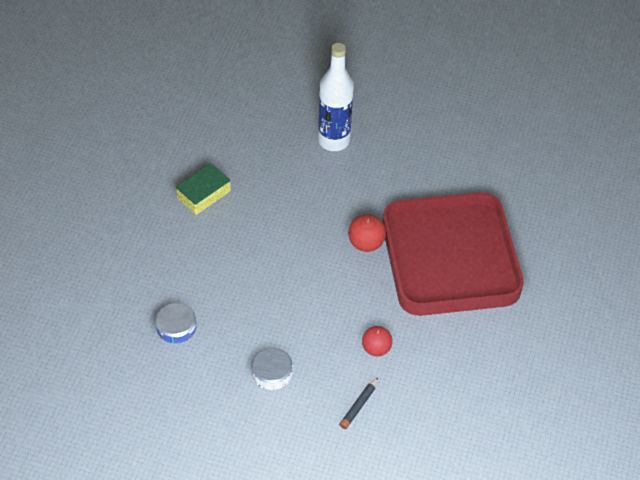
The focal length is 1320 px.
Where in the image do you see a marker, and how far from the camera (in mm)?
(358, 404), 2677 mm

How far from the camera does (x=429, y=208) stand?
9.845 ft

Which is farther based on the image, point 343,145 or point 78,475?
point 343,145

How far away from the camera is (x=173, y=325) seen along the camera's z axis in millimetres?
2760

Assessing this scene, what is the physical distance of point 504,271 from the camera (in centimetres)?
290.4

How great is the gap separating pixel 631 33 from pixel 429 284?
0.965 m

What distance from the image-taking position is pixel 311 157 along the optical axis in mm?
3091

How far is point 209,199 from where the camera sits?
2.978 metres

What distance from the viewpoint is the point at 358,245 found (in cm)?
288.9

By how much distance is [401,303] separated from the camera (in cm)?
283.4

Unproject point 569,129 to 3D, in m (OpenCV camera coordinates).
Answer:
(0.597, -0.264, 3.164)

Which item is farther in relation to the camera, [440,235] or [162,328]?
[440,235]

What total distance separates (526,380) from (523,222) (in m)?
0.415

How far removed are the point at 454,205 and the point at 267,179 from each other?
433 mm

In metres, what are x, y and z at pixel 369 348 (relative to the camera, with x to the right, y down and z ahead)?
(0.102, 0.224, 2.731)

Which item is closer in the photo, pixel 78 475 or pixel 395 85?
pixel 78 475

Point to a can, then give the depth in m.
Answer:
[176, 323], 2.763 m

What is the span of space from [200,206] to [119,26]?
636 mm

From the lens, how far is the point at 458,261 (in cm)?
291.7
